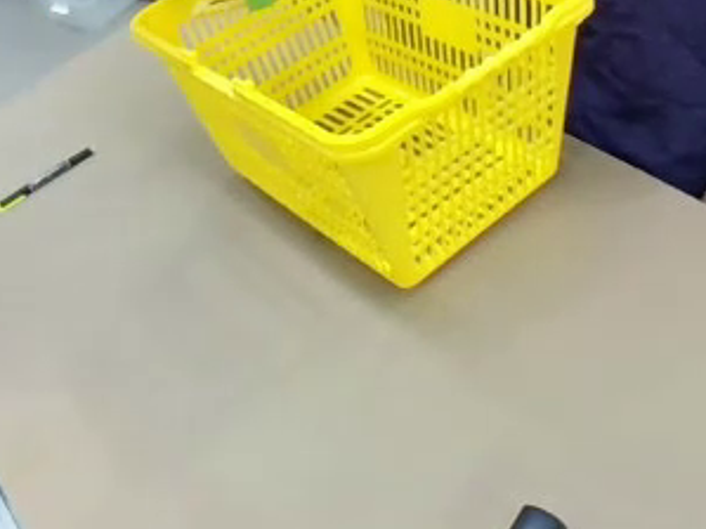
What's the distance to the spot at column 178, row 414 from the camera position? Report lengths in cm. Leave out the unit.
Answer:
67.3
What's the distance to the spot at column 697, row 258 from the camera position? Report lengths in cm. Leave out the unit.
Answer:
65.1
What's the distance to the spot at column 31, row 79 from the camera position? Report lengths in cm. Leave out the unit.
Answer:
314.1
What's the distance to the spot at column 185, row 249 from the camera position? Report lengths in cm. Leave out the unit.
Answer:
81.1
What's the distance to the spot at column 223, row 492 from the camera position? Report lengths in cm. Leave out the unit.
Answer:
61.1
